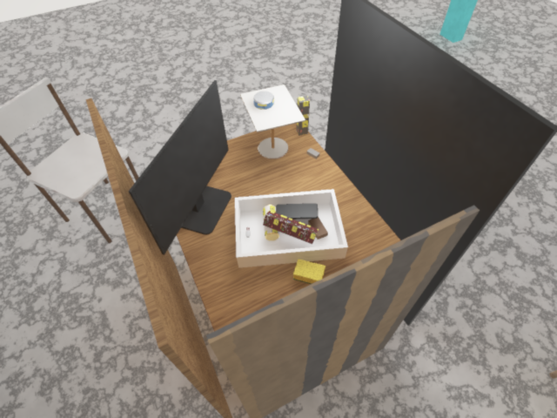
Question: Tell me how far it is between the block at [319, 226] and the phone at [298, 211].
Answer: 0.3 ft

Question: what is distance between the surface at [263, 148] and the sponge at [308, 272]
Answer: 2.2 ft

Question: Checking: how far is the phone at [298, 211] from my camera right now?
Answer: 4.4 ft

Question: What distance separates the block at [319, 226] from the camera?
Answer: 4.4 ft

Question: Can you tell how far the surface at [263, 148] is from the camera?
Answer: 5.4 ft

